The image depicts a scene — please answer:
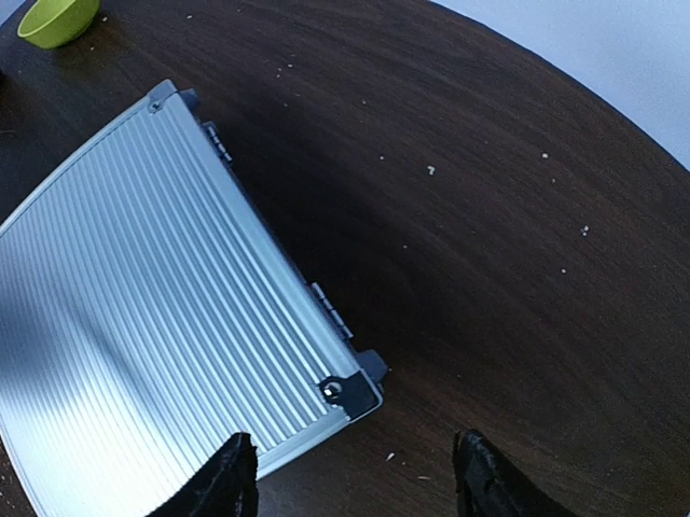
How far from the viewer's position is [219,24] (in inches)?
10.80

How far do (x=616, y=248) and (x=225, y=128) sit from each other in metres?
0.285

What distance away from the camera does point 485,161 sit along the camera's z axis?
0.224m

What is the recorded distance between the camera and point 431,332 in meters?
0.197

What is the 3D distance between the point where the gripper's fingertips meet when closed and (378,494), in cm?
11.3

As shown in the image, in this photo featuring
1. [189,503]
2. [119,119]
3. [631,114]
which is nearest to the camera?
[189,503]

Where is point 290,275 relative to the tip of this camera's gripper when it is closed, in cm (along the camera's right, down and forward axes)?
(-2.5, -4.7, 5.1)

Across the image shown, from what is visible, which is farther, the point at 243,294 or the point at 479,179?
the point at 479,179

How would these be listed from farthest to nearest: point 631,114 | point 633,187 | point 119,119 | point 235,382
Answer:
point 631,114
point 633,187
point 119,119
point 235,382

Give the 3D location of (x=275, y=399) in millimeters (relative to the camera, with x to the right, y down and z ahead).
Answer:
(-29, 55, 131)

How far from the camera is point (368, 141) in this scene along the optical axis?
23.1cm

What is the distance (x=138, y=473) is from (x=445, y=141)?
0.255 meters

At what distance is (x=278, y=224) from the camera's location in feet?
0.714

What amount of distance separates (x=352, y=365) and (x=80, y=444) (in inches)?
5.43

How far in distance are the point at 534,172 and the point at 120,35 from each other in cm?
41.4

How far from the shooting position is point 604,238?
0.207 metres

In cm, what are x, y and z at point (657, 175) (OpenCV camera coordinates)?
(24.9, -6.6, 21.9)

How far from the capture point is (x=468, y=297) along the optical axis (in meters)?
0.201

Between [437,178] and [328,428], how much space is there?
0.161m

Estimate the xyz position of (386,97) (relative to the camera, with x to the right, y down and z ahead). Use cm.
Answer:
(2.5, -11.2, 24.1)

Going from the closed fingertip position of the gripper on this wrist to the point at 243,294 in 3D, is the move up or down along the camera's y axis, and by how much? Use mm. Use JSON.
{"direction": "up", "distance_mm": 39}

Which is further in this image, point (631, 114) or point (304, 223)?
point (631, 114)

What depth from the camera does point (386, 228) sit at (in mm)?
214

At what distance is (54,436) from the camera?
0.410ft

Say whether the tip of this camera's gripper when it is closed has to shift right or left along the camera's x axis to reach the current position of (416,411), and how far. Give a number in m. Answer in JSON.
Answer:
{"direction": "right", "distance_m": 0.034}

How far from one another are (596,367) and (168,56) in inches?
16.15

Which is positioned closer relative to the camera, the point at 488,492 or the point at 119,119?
the point at 488,492
